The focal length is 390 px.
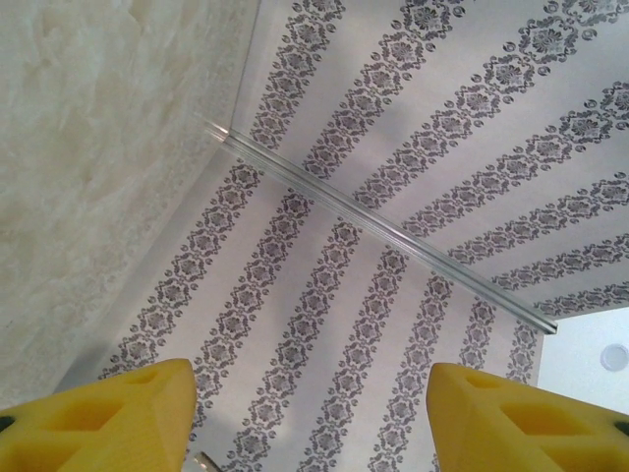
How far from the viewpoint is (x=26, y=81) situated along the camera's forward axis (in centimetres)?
20.2

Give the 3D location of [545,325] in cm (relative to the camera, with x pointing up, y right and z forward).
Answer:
(-22.4, 61.4, 98.9)

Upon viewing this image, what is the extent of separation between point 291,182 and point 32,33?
71.6 centimetres

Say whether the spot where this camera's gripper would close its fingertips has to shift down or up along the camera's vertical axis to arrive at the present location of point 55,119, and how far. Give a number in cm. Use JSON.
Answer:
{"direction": "up", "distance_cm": 11.0}

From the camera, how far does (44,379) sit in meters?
0.509

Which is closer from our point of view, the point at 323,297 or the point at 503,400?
the point at 503,400

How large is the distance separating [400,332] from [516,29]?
24.78 inches

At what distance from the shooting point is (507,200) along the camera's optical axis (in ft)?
2.334

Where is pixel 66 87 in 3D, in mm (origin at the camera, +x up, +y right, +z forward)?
(94, -149, 235)

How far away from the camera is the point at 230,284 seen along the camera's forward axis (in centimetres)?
79.4

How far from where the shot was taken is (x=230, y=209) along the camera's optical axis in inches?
33.15

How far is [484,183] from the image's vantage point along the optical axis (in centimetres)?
69.9

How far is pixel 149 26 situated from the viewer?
0.290 metres

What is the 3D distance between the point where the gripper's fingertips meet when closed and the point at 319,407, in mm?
750

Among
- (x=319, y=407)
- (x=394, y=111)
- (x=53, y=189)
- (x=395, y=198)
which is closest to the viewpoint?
(x=53, y=189)

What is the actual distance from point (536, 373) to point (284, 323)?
2.156ft

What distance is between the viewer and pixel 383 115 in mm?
662

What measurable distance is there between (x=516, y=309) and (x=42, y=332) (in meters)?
1.000

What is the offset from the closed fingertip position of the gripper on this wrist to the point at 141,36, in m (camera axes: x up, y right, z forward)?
(0.185, -0.125, 0.192)

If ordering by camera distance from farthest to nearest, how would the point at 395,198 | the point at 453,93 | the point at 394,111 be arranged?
the point at 395,198 → the point at 394,111 → the point at 453,93

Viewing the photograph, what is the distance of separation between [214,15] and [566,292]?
912 millimetres

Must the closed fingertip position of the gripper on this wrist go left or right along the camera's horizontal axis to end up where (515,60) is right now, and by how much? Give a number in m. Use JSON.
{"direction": "right", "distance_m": 0.267}

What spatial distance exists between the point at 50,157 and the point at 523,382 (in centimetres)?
105.7

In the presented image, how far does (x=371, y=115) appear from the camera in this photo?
67.4 centimetres

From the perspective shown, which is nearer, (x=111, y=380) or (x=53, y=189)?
(x=111, y=380)

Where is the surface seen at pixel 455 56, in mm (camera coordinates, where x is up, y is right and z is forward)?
(249, 201, 522)

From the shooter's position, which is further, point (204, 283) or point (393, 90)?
point (204, 283)
